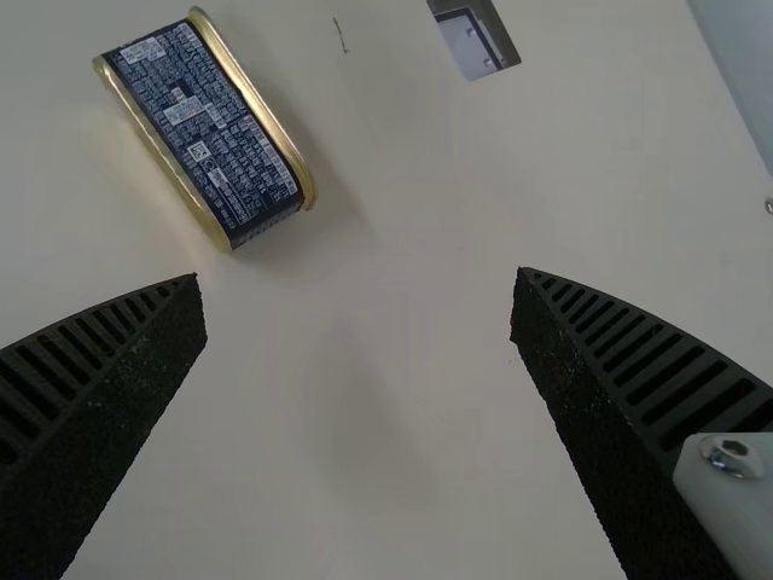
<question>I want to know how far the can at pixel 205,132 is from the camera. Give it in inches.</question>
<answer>Its depth is about 7.8 in.</answer>
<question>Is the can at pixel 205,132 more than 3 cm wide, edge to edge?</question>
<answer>yes</answer>
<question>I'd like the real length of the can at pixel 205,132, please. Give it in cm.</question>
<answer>That's around 9.3 cm.</answer>
